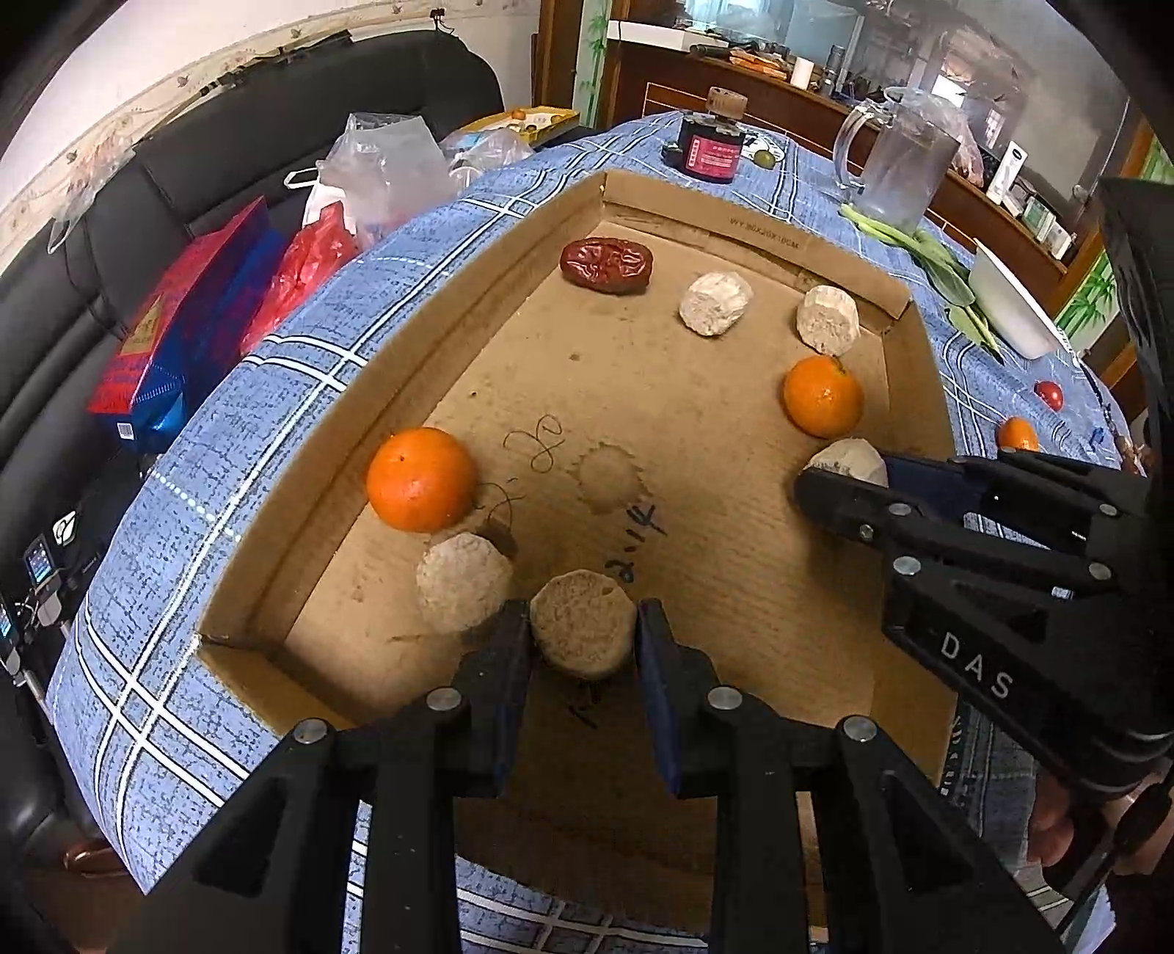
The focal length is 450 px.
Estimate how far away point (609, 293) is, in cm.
20.5
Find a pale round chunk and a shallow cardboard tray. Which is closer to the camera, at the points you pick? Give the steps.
Pale round chunk: pixel (584, 631), depth ~ 10.7 cm
Shallow cardboard tray: pixel (742, 224), depth ~ 21.5 cm
Depths: 10.7 < 21.5
Closer: pale round chunk
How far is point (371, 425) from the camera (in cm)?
13.5
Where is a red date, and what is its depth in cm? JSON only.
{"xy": [606, 264], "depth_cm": 18.9}
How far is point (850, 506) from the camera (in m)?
0.120
